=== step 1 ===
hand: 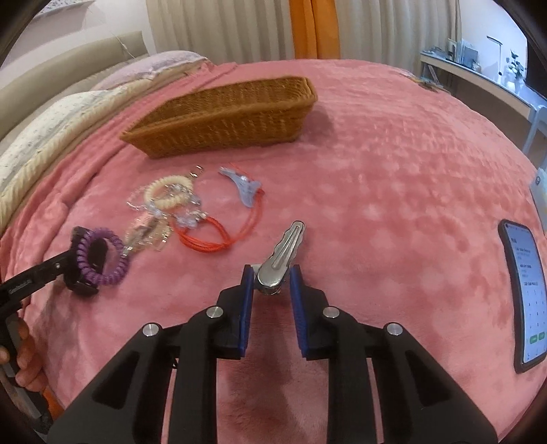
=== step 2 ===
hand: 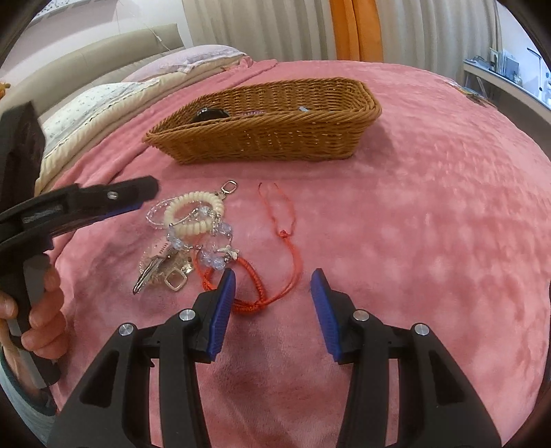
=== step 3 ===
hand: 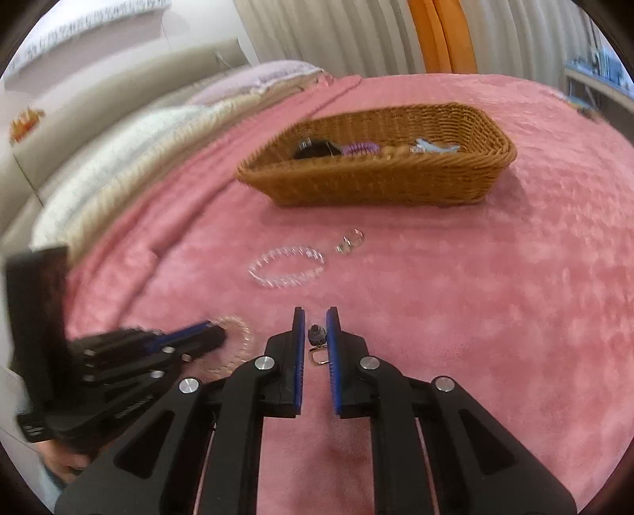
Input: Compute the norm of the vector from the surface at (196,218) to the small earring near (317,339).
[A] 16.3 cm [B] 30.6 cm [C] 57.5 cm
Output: [B] 30.6 cm
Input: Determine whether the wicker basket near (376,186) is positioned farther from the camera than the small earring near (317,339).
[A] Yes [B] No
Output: [A] Yes
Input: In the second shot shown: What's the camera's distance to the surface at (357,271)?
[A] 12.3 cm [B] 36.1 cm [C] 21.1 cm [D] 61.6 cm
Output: [A] 12.3 cm
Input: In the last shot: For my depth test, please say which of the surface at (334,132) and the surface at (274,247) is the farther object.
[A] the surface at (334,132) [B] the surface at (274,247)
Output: [A] the surface at (334,132)
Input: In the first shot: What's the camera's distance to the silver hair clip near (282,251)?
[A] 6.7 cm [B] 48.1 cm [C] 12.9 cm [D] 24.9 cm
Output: [C] 12.9 cm
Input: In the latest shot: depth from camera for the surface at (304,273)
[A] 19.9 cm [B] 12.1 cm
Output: [A] 19.9 cm
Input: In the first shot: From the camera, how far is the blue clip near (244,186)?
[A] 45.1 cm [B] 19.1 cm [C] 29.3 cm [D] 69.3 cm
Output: [B] 19.1 cm
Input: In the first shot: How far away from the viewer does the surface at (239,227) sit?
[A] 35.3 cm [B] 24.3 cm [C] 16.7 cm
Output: [C] 16.7 cm
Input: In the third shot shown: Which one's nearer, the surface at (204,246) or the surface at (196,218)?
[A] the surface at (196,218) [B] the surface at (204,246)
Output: [B] the surface at (204,246)
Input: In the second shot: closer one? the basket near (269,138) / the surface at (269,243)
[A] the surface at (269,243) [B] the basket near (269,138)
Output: [A] the surface at (269,243)
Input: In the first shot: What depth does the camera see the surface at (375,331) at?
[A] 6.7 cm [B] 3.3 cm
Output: [A] 6.7 cm
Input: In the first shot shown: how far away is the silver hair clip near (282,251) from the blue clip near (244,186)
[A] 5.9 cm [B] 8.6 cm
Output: [B] 8.6 cm
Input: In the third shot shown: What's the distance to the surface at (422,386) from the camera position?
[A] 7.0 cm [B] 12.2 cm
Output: [A] 7.0 cm
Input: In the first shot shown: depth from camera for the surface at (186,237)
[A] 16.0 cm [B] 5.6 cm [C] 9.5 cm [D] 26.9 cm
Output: [A] 16.0 cm
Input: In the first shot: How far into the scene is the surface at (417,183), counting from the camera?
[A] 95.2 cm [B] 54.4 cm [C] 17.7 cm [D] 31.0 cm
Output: [C] 17.7 cm
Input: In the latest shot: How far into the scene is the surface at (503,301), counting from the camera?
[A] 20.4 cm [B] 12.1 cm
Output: [B] 12.1 cm
